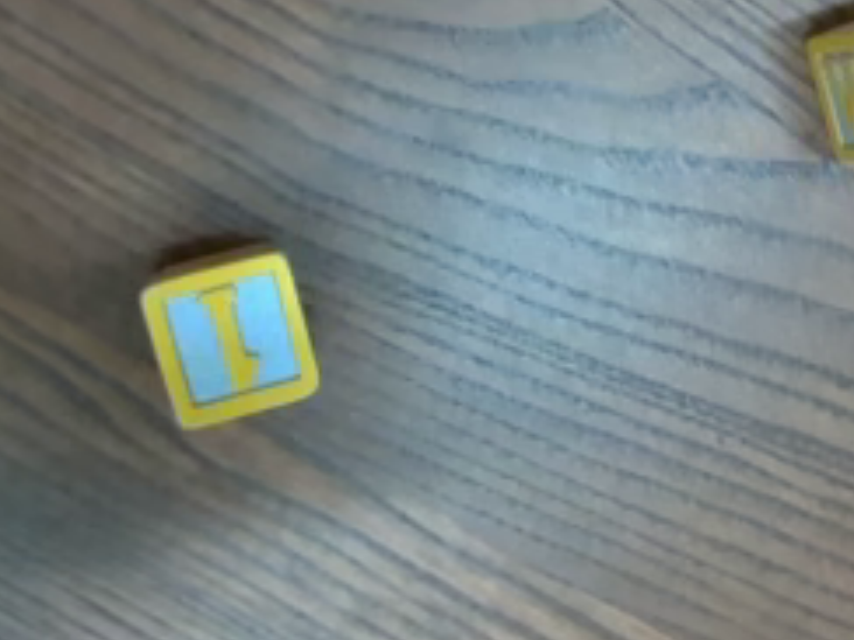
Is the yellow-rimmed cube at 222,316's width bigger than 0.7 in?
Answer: Yes.
